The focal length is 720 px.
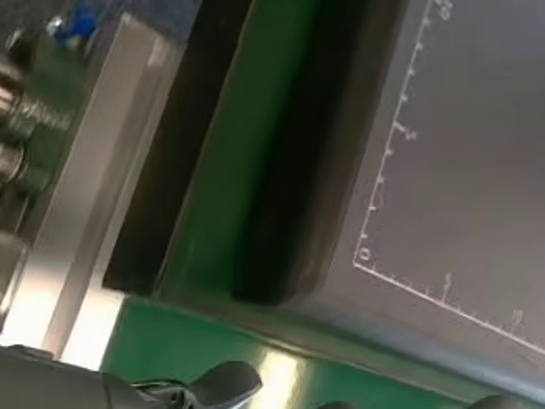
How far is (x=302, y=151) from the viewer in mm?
239

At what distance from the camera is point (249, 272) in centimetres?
23.6

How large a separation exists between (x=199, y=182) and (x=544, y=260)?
152 mm

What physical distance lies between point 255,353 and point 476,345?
10.4cm

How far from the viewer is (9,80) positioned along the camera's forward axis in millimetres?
275

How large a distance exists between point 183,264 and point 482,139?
0.120 metres

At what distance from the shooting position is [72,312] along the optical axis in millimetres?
270

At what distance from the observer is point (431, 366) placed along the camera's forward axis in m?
0.267

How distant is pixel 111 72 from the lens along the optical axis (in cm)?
28.1

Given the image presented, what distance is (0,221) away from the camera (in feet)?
0.888

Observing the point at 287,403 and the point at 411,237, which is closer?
the point at 411,237

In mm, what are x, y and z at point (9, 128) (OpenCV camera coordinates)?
(-94, -27, 268)

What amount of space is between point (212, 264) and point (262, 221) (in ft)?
0.072

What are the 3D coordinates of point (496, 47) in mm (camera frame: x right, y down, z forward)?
(85, -60, 267)

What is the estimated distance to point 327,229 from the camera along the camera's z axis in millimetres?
223

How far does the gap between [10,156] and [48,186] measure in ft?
0.054

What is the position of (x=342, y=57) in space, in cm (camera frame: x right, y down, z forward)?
(2.4, -5.0, 24.3)

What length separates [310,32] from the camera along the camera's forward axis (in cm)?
25.3

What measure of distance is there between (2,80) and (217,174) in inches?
3.76

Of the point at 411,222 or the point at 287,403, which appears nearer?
the point at 411,222
